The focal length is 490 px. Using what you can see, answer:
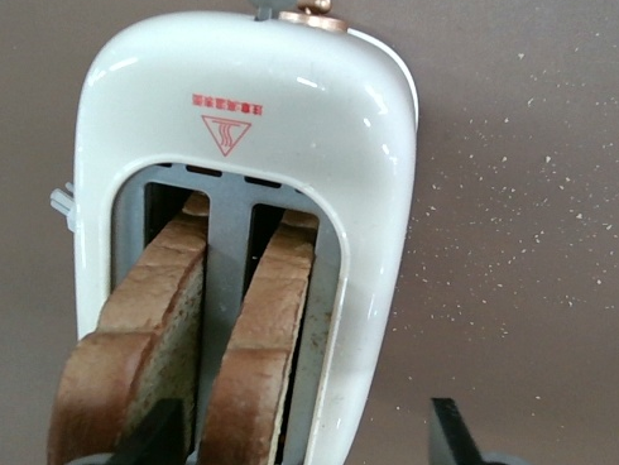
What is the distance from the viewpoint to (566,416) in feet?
1.208

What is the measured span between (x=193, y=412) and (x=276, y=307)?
0.095 meters

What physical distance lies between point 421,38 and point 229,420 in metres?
0.249

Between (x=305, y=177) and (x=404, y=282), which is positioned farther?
(x=404, y=282)

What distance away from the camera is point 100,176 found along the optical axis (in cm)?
18.0

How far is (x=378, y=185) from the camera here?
164 mm

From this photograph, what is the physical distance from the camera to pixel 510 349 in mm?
356

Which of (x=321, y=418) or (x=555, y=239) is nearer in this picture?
(x=321, y=418)

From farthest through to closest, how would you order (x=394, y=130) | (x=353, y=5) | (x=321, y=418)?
(x=353, y=5) → (x=321, y=418) → (x=394, y=130)

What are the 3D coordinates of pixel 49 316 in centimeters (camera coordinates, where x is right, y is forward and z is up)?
(-21.5, 41.7, -7.0)

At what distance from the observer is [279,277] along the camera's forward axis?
0.165 metres

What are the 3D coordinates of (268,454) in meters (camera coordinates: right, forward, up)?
(-0.011, 0.132, -0.060)

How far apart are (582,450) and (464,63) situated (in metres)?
0.315

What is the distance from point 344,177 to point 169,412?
0.091 metres

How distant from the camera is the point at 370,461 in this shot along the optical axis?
418mm

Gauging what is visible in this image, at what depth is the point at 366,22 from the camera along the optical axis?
29.4cm

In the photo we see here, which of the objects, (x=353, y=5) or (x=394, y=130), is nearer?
(x=394, y=130)

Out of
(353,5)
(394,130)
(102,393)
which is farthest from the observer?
(353,5)

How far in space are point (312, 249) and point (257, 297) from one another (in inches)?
1.42

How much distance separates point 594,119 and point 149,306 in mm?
278

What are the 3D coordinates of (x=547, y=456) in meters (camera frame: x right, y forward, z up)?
(0.193, 0.385, -0.182)

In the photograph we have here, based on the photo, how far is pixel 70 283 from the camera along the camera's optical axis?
0.401 metres

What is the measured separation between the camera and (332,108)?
0.157m
